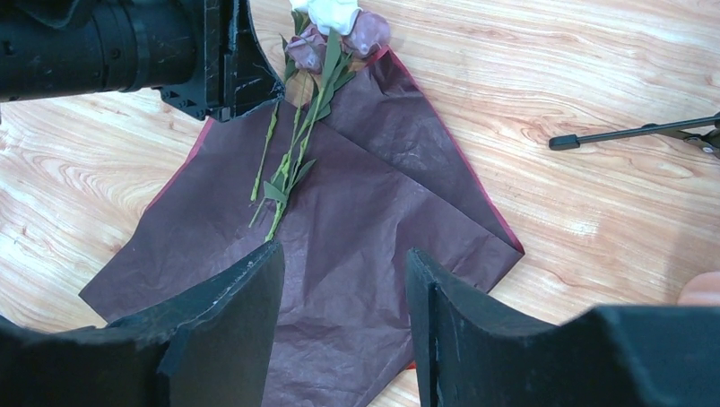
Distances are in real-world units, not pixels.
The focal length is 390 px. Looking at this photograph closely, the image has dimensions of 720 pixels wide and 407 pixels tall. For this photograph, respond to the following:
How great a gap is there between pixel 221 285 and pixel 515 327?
0.070 meters

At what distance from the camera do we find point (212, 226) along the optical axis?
36.8 centimetres

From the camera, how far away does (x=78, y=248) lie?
404 millimetres

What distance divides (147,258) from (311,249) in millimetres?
171

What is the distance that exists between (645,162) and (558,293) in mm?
126

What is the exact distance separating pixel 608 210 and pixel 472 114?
135mm

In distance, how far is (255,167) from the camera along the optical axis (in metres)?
0.372

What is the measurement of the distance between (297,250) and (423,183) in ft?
0.415

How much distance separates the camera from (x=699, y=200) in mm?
291

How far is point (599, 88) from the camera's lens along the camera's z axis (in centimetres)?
32.4

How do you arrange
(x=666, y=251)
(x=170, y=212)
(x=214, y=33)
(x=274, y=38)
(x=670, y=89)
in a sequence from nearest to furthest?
(x=214, y=33)
(x=666, y=251)
(x=670, y=89)
(x=170, y=212)
(x=274, y=38)

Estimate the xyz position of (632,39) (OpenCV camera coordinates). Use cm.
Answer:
(23.3, -14.0, 32.6)

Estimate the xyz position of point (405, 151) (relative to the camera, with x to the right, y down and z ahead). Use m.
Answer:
(0.041, -0.046, 0.345)

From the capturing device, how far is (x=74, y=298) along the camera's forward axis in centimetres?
39.2

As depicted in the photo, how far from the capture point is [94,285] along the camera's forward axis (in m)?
0.370

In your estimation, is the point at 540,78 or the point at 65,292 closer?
the point at 540,78

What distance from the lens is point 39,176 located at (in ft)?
1.432

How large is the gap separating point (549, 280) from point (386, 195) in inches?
5.70

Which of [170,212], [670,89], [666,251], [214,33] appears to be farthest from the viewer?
[170,212]

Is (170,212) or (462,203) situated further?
(170,212)

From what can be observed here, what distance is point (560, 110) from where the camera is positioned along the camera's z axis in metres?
0.327

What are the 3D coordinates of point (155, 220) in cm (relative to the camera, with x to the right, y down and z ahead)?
(-20.4, 1.7, 38.0)
